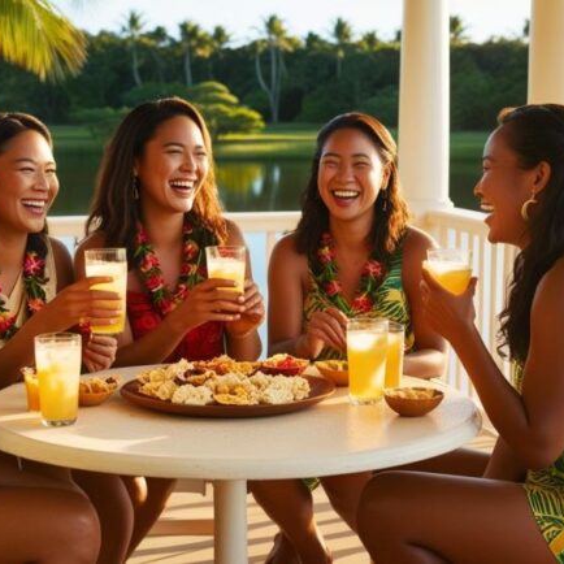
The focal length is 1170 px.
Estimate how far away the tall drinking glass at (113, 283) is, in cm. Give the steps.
Opposite edges: (105, 248), (105, 335)
Real span ≈ 19.5 cm
Span in pixels = 335 − 248 = 87 px
Depth = focal length × real span ÷ span in pixels = 1170 × 19.5 ÷ 87 = 262.2 cm
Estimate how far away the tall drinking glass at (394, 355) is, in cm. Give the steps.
Opposite edges: (397, 322), (394, 388)
Real span ≈ 14.2 cm
Span in pixels = √((397 − 394)² + (388 − 322)²) = 66 px
Depth = focal length × real span ÷ span in pixels = 1170 × 14.2 ÷ 66 = 251.7 cm
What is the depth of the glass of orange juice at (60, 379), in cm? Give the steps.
Opposite edges: (58, 332), (57, 426)
Real span ≈ 17.9 cm
Span in pixels = √((58 − 57)² + (426 − 332)²) = 94 px
Depth = focal length × real span ÷ span in pixels = 1170 × 17.9 ÷ 94 = 222.8 cm
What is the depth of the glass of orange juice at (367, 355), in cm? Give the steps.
Opposite edges: (367, 317), (363, 404)
Real span ≈ 17.6 cm
Span in pixels = √((367 − 363)² + (404 − 317)²) = 87 px
Depth = focal length × real span ÷ span in pixels = 1170 × 17.6 ÷ 87 = 236.7 cm
